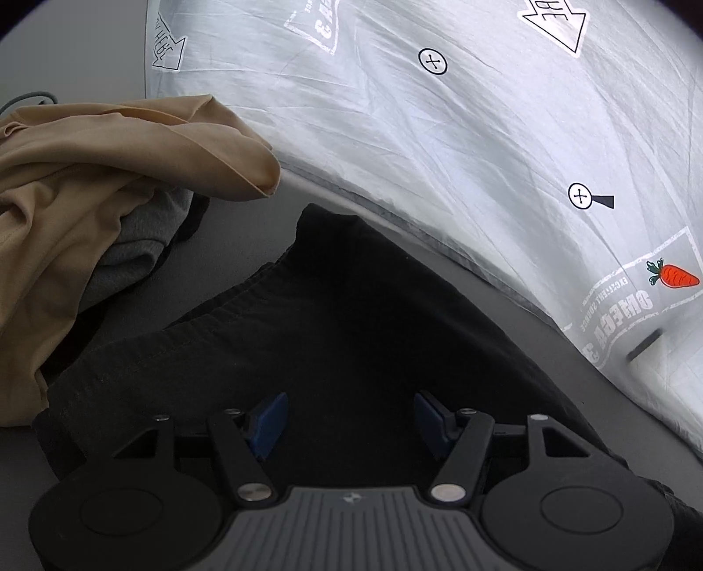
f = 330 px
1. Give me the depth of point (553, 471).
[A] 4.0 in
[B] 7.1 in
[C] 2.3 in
[C]
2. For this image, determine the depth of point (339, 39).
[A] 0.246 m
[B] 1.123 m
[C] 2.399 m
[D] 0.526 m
[A]
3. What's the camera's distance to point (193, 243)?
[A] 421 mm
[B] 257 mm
[B]
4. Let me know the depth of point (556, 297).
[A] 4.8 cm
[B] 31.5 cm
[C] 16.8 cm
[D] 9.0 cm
[B]
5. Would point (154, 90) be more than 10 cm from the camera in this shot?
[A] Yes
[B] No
[A]
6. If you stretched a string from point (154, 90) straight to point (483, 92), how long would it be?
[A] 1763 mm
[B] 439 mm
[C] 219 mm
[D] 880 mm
[B]
